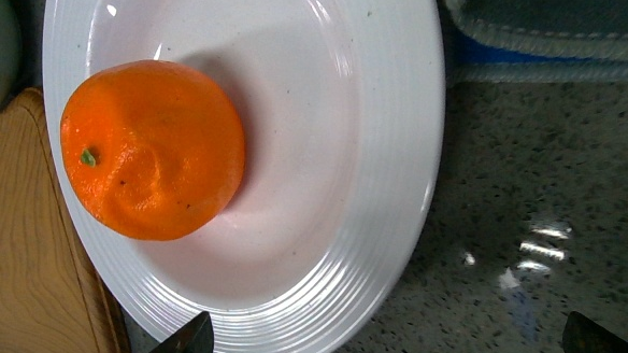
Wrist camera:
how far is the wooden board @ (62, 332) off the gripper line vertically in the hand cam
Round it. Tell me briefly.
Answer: About 15 centimeters down.
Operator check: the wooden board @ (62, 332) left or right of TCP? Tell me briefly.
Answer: Pretty sure it's left.
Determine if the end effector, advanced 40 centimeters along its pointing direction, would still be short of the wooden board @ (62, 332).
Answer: no
